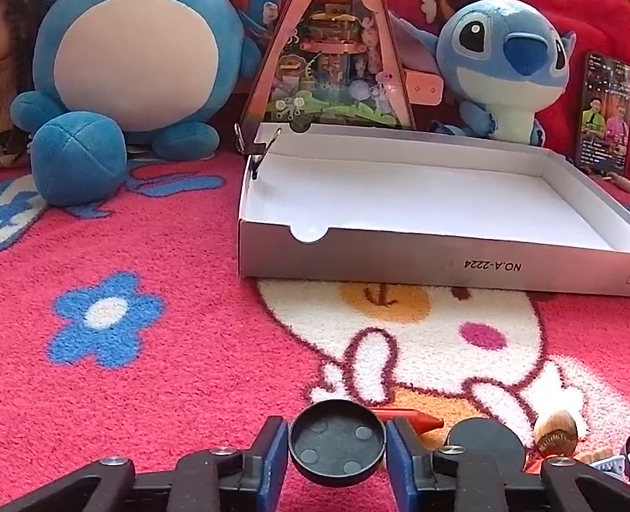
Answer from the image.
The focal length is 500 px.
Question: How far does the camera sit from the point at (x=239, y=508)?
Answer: 3.8in

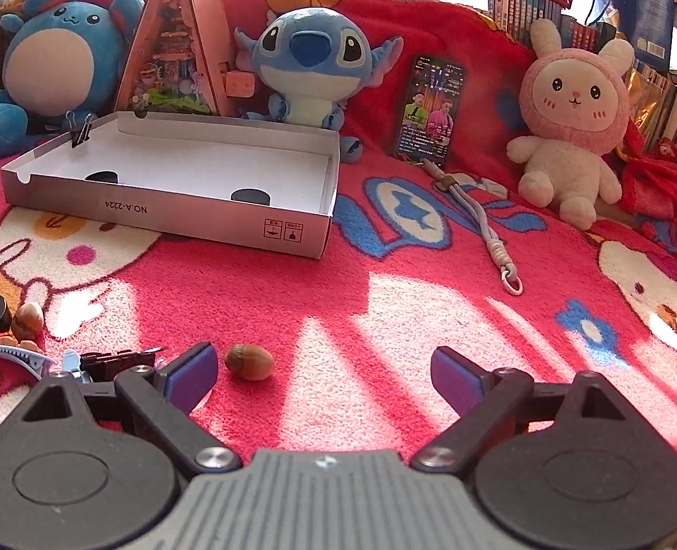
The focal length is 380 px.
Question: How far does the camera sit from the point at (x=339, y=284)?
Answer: 9.7in

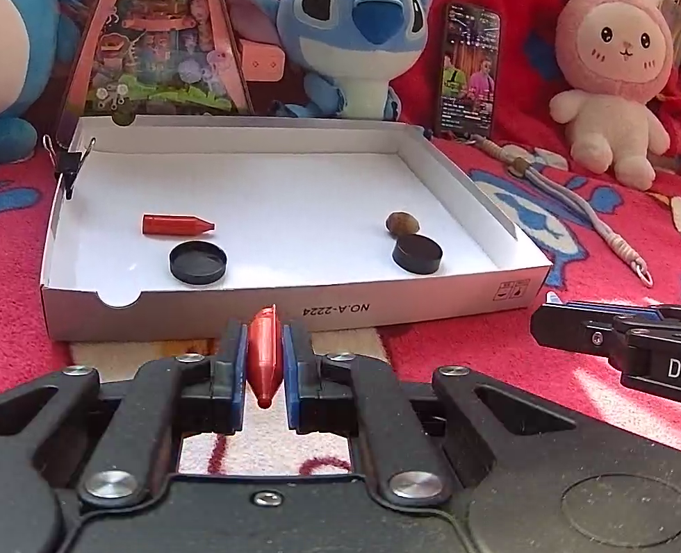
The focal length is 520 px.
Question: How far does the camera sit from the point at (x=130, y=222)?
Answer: 12.4in

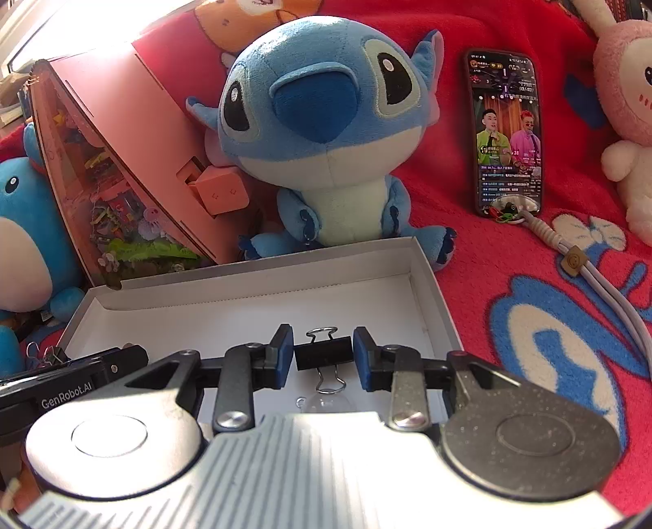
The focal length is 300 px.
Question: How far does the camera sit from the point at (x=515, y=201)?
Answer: 9.6in

